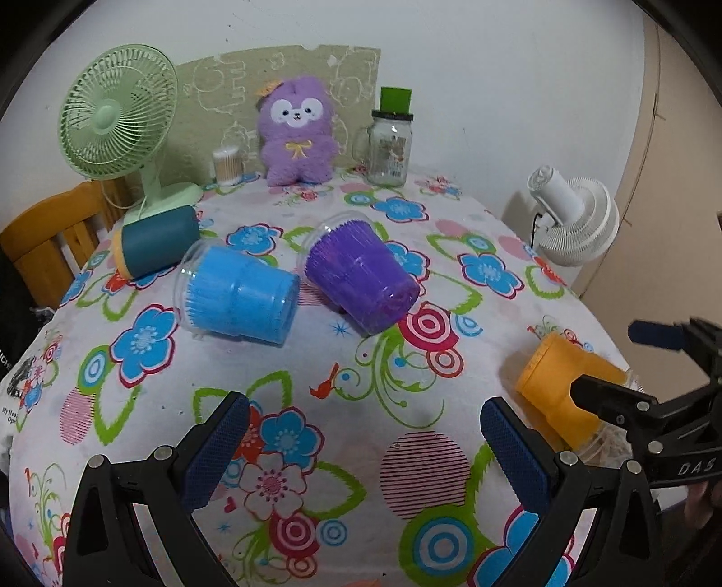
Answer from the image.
Could you check which is nearer to the camera, point <562, 282> or point <301, 379>? Tell me briefly.

Between point <301, 379> and point <562, 282>, the nearer to the camera turns out to be point <301, 379>.

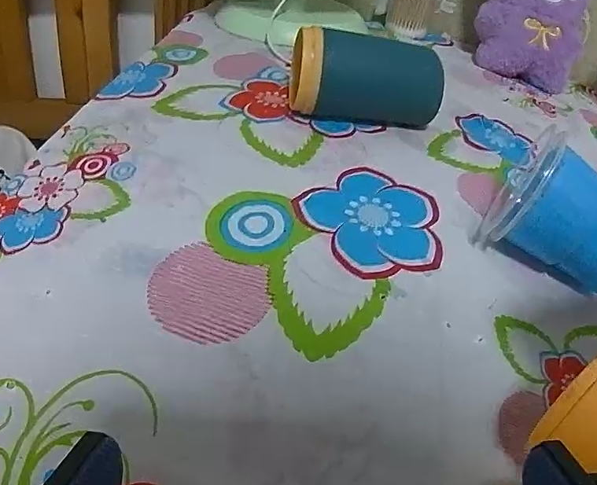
Could you check which is nearer to the camera, point <215, 198> or point <357, 126>? Tell me briefly.

Between point <357, 126> and point <215, 198>, the nearer to the camera turns out to be point <215, 198>.

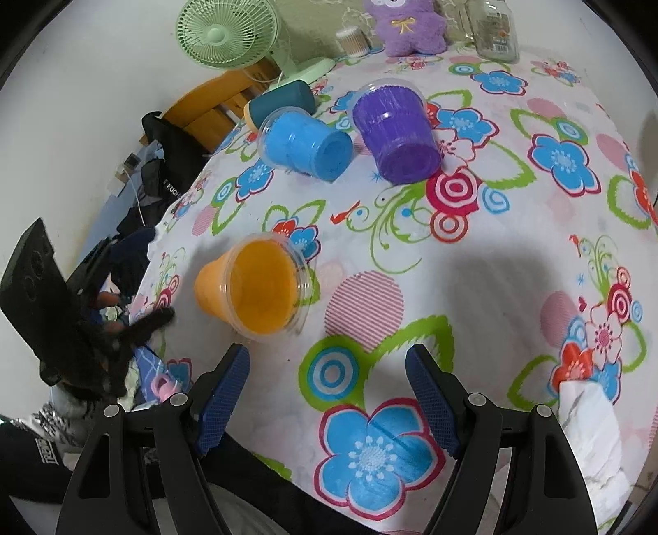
Could you check which is nearer to the camera, point <418, 100> or point <519, 222>? Tell me briefly.

Between point <519, 222> and point <418, 100>, the nearer to the camera turns out to be point <519, 222>.

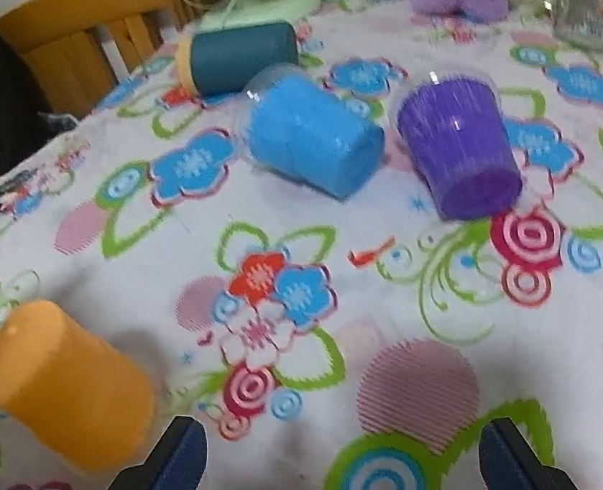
Could you check which is nearer to the camera, point <453, 482> or point <136, 78>? Tell me briefly.

Between point <136, 78> and point <453, 482>, the nearer to the camera turns out to be point <453, 482>.

